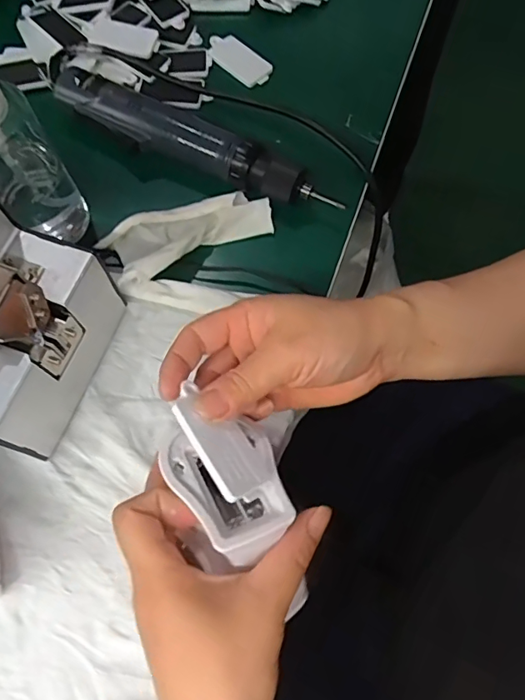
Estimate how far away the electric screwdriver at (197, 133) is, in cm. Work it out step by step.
Edges: (57, 77), (344, 208)
True size across the view ~ 26.3 cm
Apparent size = sqrt((344 - 57)**2 + (208 - 77)**2) = 315 px
Focal length ~ 500 px
Depth = focal length * true size / apparent size = 500 * 26.3 / 315 = 41.7 cm
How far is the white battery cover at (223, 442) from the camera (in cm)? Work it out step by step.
Edges: (188, 382), (256, 492)
True size across the view ~ 6.9 cm
Apparent size = sqrt((256 - 188)**2 + (492 - 382)**2) = 129 px
Depth = focal length * true size / apparent size = 500 * 6.9 / 129 = 26.7 cm
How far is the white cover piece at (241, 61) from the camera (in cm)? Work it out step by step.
Edges: (209, 38), (267, 80)
True size across the view ~ 6.8 cm
Apparent size = sqrt((267 - 209)**2 + (80 - 38)**2) = 72 px
Depth = focal length * true size / apparent size = 500 * 6.8 / 72 = 47.2 cm
